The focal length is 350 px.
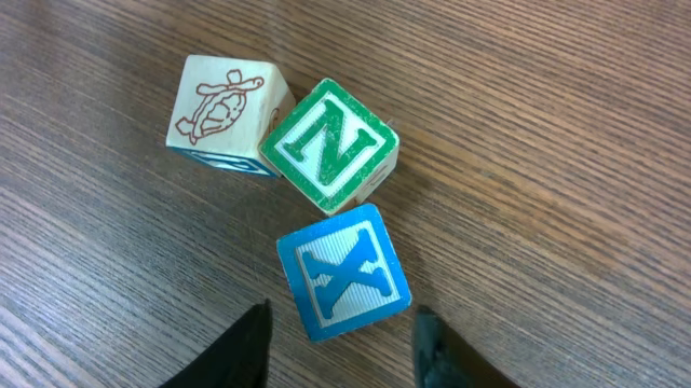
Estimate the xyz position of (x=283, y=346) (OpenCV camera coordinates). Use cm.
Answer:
(-2.1, 5.4, 12.2)

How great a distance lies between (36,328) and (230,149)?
110 mm

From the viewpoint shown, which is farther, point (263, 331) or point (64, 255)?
point (64, 255)

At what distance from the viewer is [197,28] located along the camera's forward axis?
0.144m

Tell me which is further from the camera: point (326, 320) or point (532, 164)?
point (532, 164)

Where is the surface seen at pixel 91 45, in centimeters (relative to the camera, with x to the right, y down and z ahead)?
(-10.7, -6.3, 14.8)

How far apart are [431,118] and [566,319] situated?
0.082 m

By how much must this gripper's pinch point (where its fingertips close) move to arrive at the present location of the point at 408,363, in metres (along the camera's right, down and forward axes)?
(0.022, 0.023, 0.022)

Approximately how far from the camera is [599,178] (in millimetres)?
119

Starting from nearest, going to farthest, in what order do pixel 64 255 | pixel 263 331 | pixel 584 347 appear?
pixel 263 331 < pixel 584 347 < pixel 64 255

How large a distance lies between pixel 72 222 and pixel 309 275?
0.352 feet

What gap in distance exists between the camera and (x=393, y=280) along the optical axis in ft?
0.301

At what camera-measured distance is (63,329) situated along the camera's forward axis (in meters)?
0.131

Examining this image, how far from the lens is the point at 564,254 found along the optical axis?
0.117 m

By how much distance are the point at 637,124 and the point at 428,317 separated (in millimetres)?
105

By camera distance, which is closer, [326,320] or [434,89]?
[326,320]

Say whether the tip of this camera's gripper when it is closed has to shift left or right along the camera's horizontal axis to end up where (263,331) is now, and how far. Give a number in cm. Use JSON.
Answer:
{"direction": "left", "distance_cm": 1.9}

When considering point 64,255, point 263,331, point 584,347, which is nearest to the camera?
point 263,331

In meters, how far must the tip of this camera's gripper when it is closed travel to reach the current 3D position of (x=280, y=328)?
0.038

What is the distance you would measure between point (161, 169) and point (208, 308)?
0.186 ft

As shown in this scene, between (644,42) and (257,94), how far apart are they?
13.7 centimetres

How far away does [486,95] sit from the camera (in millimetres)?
128

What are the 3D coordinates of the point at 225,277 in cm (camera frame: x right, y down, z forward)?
(-4.3, 3.1, 12.8)

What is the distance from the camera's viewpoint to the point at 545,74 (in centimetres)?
12.6

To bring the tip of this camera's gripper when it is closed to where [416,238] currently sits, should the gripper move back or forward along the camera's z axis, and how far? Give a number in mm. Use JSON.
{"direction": "forward", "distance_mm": 28}

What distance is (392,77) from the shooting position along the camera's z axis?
132 millimetres

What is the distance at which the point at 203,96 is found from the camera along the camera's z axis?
0.106 metres
